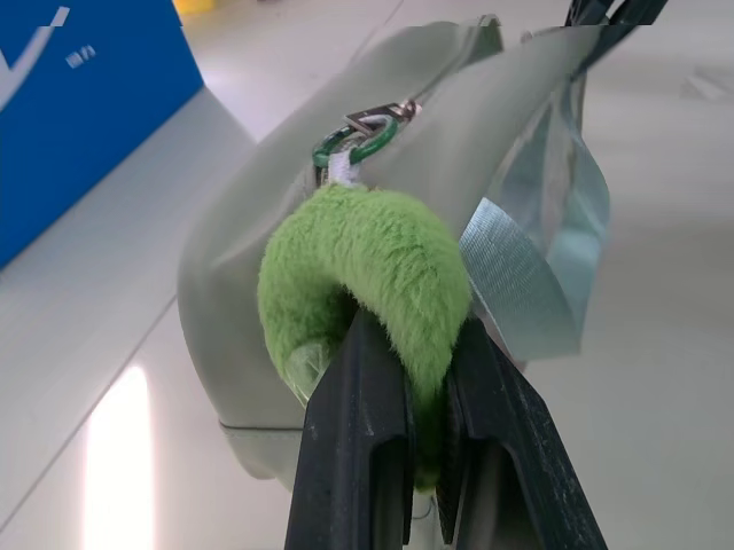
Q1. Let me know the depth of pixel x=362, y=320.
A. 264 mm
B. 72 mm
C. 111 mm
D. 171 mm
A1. B

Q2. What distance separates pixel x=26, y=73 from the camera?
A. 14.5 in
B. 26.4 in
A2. A

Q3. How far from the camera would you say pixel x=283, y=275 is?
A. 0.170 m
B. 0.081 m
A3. B

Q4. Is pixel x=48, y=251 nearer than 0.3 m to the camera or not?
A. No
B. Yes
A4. A

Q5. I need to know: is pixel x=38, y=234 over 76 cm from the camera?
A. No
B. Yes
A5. A

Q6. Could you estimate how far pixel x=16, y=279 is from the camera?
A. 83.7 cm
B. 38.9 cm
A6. B

